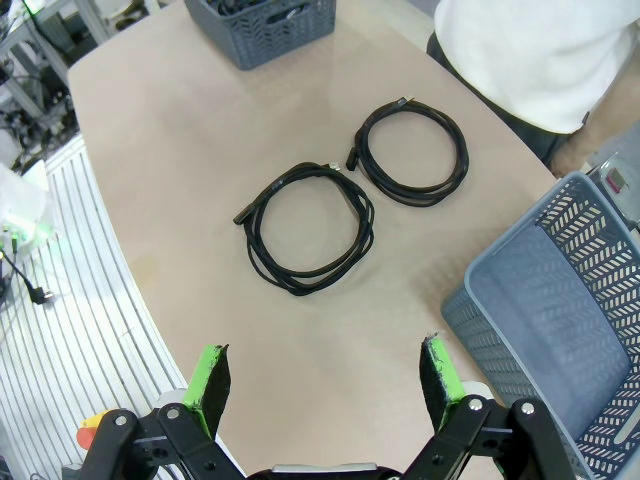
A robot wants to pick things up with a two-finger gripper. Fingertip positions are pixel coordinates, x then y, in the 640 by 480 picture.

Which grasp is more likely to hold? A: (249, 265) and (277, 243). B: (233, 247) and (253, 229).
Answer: A

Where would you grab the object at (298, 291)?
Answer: [[256, 269], [278, 251]]

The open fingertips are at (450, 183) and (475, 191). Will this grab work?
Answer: No

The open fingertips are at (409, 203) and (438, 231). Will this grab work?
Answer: No

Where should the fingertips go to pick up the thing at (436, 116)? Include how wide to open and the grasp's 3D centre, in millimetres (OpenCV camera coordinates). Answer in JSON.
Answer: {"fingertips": [[448, 161], [473, 170]], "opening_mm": 38, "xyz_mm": [200, -116, 481]}

